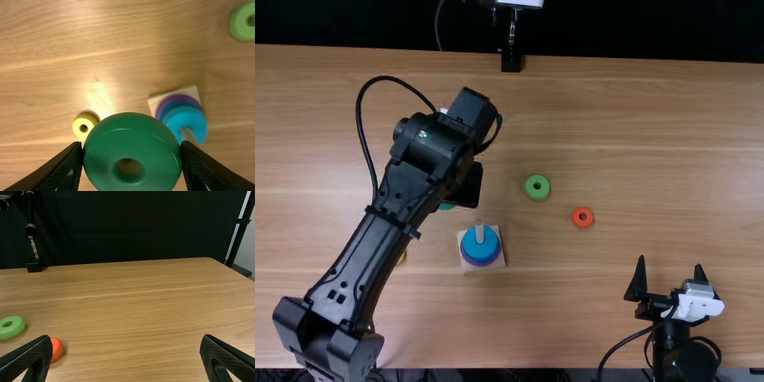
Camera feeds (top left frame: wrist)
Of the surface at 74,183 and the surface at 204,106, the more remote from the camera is the surface at 204,106.
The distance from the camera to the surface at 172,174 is 3 inches.
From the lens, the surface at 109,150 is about 3 inches away.
